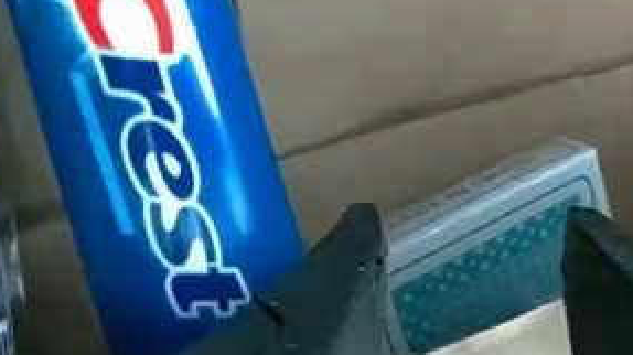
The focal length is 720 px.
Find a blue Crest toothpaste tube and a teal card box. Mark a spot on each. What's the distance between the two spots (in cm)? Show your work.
Blue Crest toothpaste tube: at (140, 124), depth ≈ 11.9 cm
Teal card box: at (479, 256), depth ≈ 16.8 cm
Gap in the image plane ≈ 6.8 cm
Depth gap = 16.8 - 11.9 = 4.9 cm
Total distance = sqrt(gap in the image plane^2 + depth gap^2) = sqrt(6.8^2 + 4.9^2) = 8.4 cm
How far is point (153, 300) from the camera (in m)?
0.129
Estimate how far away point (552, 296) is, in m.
0.175
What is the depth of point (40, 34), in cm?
11.4
